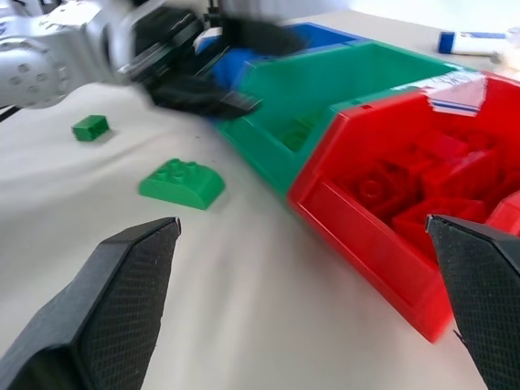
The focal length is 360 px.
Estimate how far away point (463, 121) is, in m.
0.273
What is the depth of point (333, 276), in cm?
21.8
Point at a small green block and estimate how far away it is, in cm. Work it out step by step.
Location: (187, 184)
Edges: (151, 174), (222, 191)
Apparent size = √((222 − 151)² + (191 − 174)²) = 73 px
Physical size ≈ 5.7 cm
Distance = focal length × physical size ÷ apparent size = 360 × 5.7 ÷ 73 = 28.1 cm
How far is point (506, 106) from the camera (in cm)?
26.0
